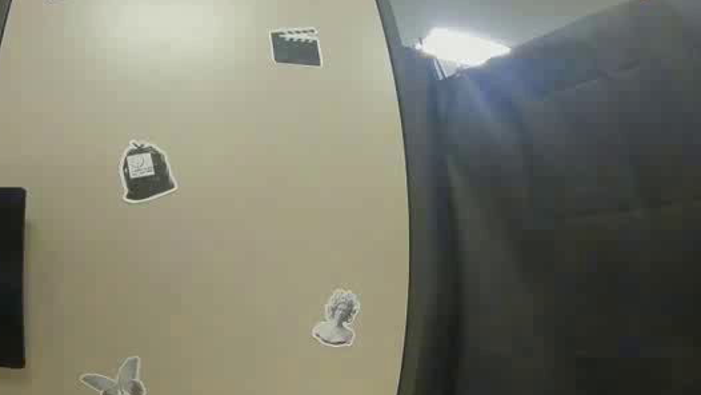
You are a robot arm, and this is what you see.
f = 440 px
Estimate the distance from the camera to the tall beige cabinet at (x=197, y=246).
Around 303 mm.
Determine whether the black vertical handle at (x=4, y=276) is positioned at a distance of less than 500 mm from the camera.
Yes.
How far into the scene is the surface at (x=497, y=199), counting from the camera?
Around 1077 mm.
